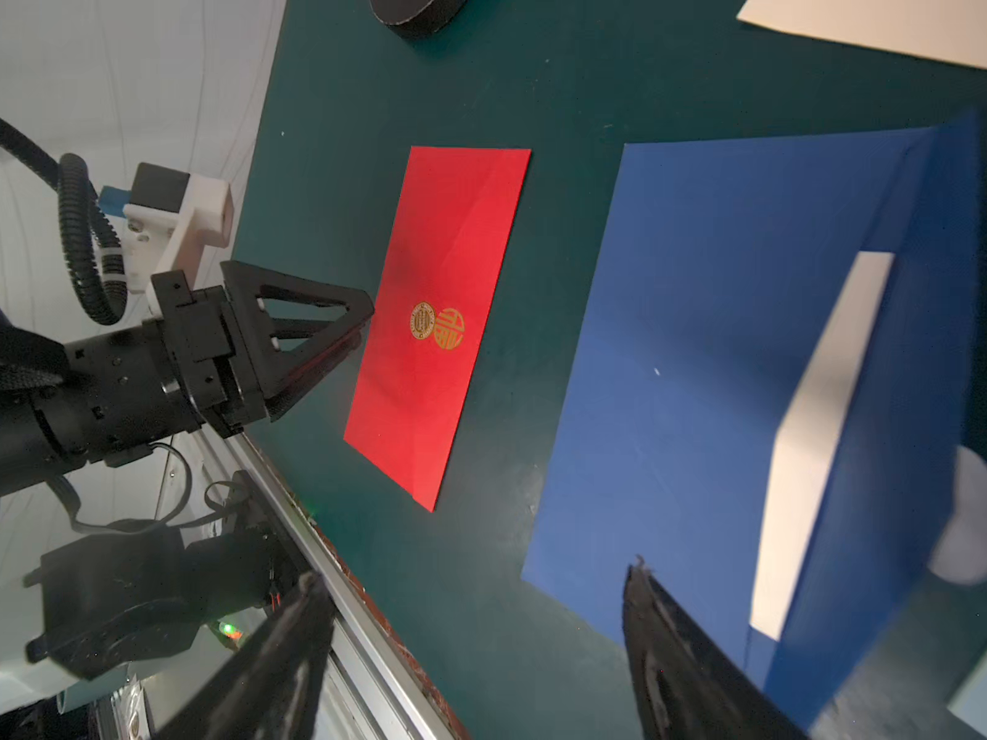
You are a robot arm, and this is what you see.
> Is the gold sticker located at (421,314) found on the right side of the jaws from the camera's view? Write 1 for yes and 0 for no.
0
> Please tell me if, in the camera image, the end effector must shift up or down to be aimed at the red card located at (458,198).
up
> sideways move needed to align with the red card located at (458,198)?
0.7 cm to the left
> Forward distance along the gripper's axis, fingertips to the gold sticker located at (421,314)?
20.7 cm
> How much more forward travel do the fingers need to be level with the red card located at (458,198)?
22.4 cm
